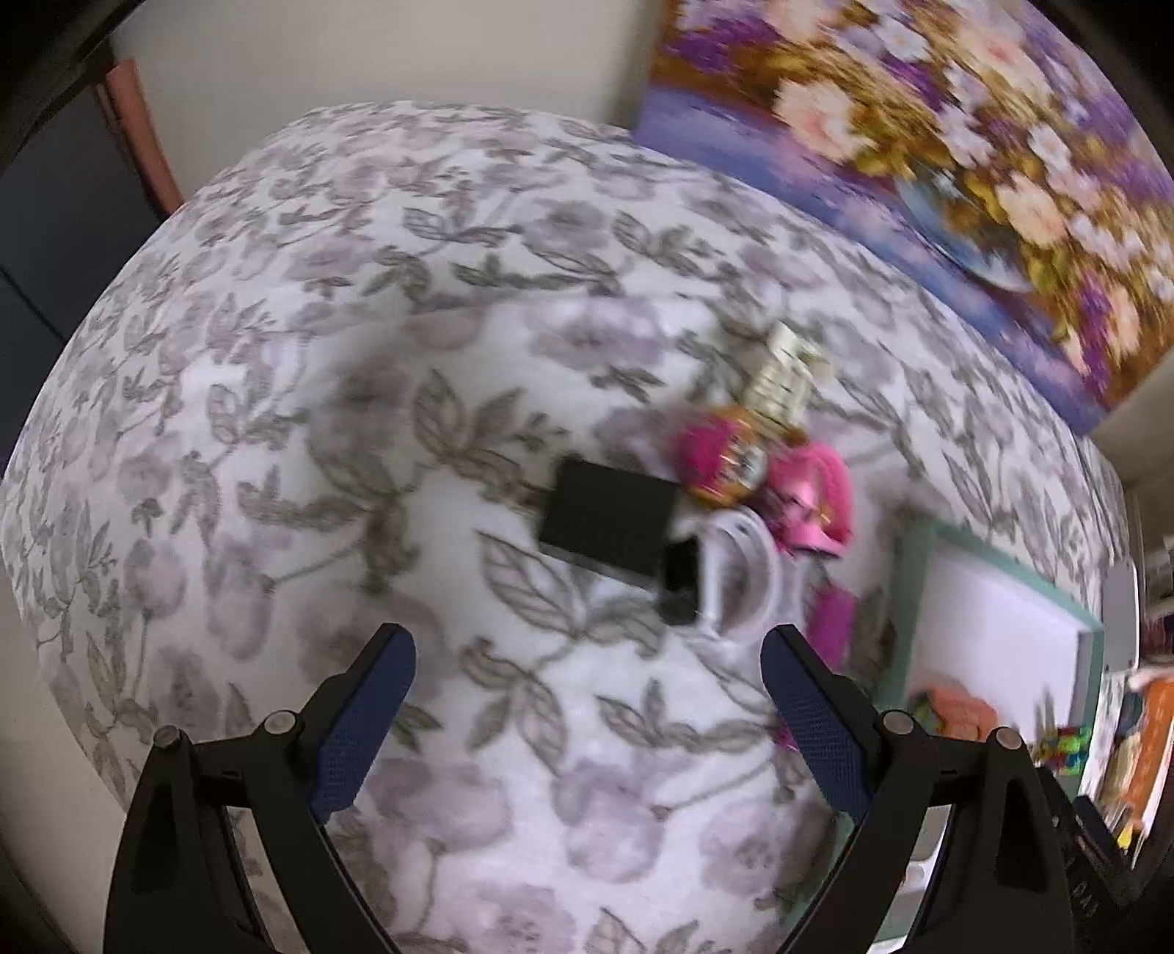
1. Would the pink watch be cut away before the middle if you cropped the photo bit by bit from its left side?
no
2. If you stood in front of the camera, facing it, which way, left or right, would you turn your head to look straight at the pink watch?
left
